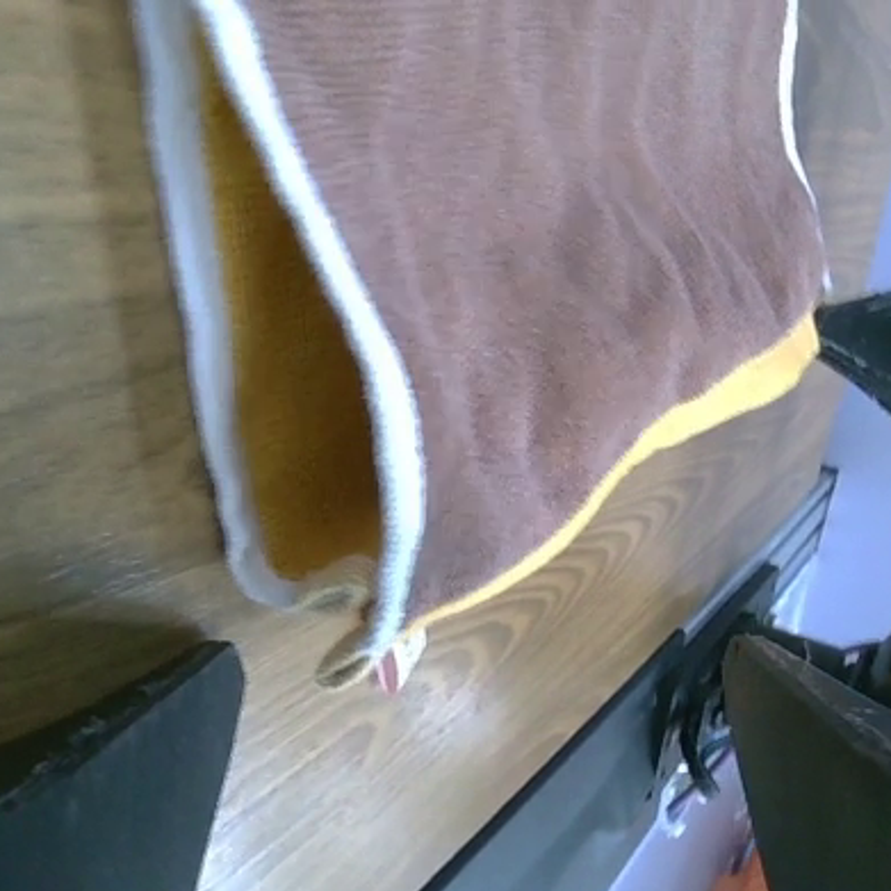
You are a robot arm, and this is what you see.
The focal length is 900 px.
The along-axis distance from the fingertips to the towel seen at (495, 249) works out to 2.9 inches.
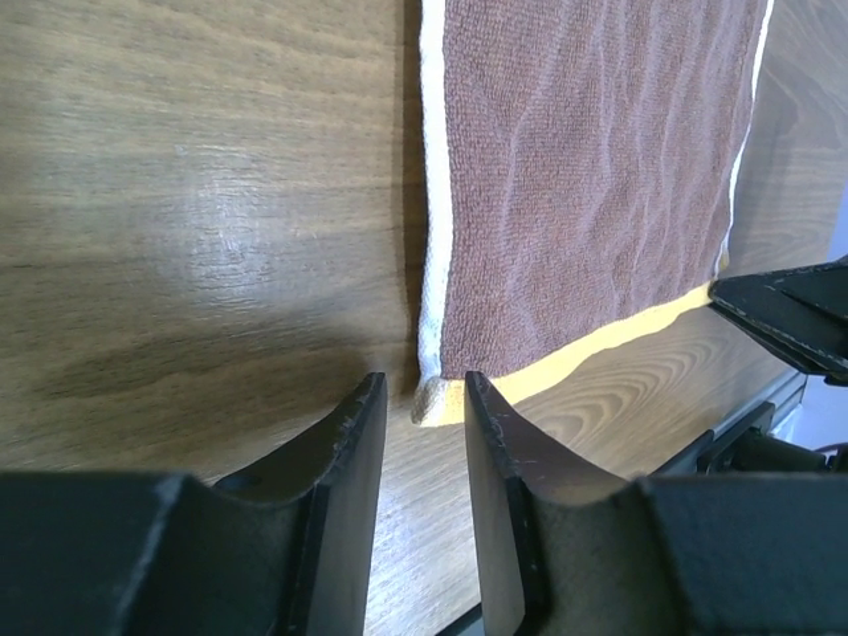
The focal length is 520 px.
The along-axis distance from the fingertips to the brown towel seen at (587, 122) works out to 3.6 inches.
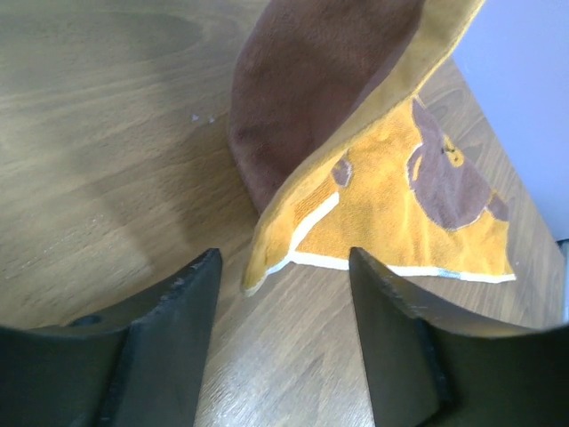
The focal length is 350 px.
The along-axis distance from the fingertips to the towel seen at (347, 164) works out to 3.8 inches.
